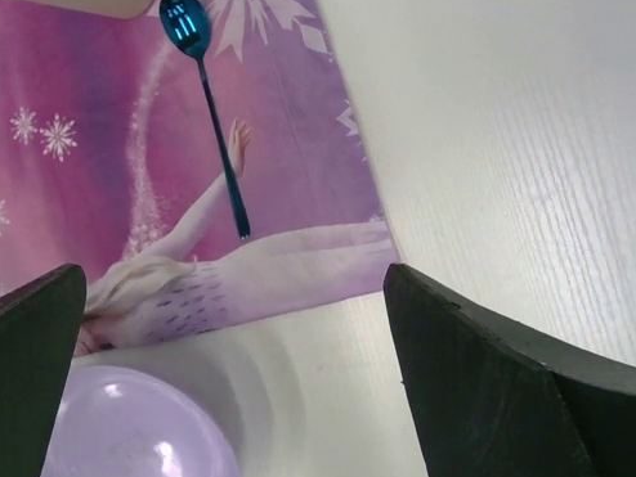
(1) How far is the placemat at <92, 82> from the end of the gripper fingers?
Solution: ~360 mm
(2) Sideways distance, fingertips to the plate at <137, 450>?
Solution: 97 mm to the left
(3) How far ahead along the tool axis is the plate at <137, 450> from the TCP?
Solution: ~42 mm
